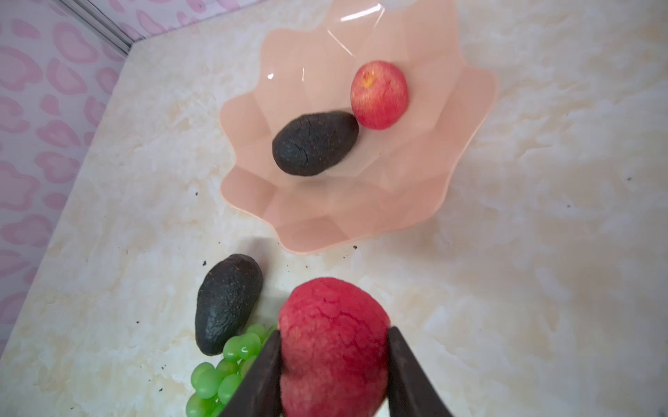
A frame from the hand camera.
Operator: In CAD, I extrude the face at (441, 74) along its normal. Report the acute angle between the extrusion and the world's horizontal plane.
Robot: ~44 degrees.
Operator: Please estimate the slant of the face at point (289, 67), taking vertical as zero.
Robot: ~41 degrees.
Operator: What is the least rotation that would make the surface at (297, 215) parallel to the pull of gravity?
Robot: ~47 degrees.
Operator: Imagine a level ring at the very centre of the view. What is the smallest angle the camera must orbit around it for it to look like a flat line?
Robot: ~64 degrees.
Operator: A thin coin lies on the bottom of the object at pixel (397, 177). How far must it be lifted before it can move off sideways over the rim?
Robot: ~5.9 centimeters.
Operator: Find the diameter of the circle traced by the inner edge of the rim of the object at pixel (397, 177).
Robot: ~23.3 centimeters.
